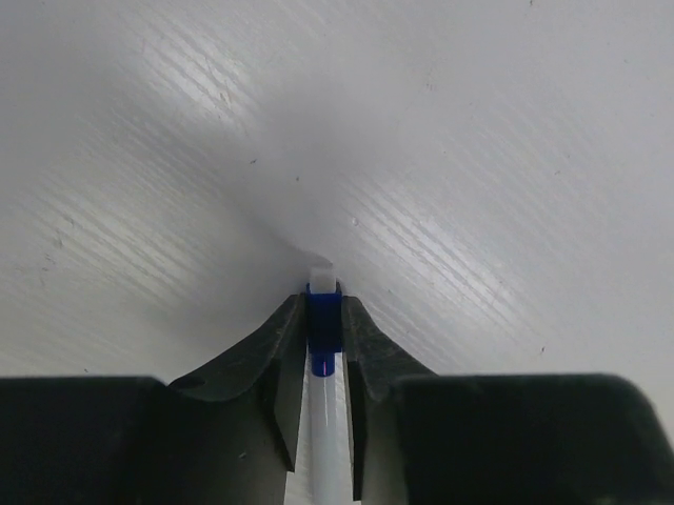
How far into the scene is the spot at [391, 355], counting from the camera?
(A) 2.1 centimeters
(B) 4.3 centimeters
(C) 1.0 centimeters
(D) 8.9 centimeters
D
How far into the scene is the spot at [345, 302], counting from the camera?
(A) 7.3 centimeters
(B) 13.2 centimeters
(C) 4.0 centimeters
B
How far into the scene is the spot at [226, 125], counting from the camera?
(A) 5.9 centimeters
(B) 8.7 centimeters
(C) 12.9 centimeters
C
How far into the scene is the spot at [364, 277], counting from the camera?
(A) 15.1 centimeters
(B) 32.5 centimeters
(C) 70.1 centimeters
A
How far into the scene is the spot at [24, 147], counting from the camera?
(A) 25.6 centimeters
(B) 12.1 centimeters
B
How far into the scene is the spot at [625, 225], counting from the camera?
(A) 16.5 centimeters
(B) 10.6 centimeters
A
